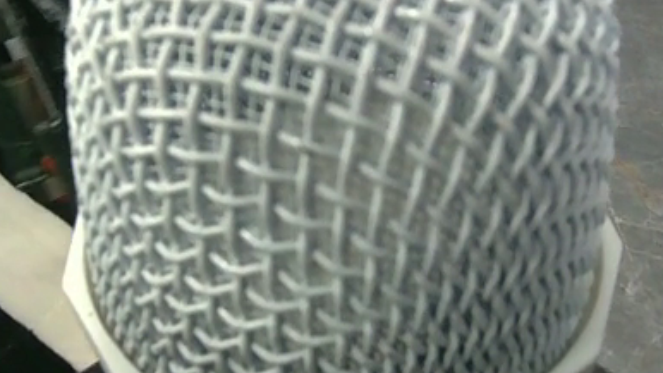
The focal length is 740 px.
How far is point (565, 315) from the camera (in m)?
0.069
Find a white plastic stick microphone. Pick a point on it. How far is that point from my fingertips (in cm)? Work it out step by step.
Where the fingertips would meet: pixel (347, 271), depth ≈ 15.0 cm
White plastic stick microphone: pixel (346, 246), depth ≈ 5.8 cm
Ahead = object depth − fingertip depth = 5.8 − 15.0 = -9.2 cm
Right of the fingertips ≈ 0.1 cm
Down from the fingertips ≈ -1.2 cm
Distance = √(ahead² + right² + down²) = √((-9.2)² + 0.1² + (-1.2)²) = 9.3 cm
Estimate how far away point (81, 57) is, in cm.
6.2
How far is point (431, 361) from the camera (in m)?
0.061
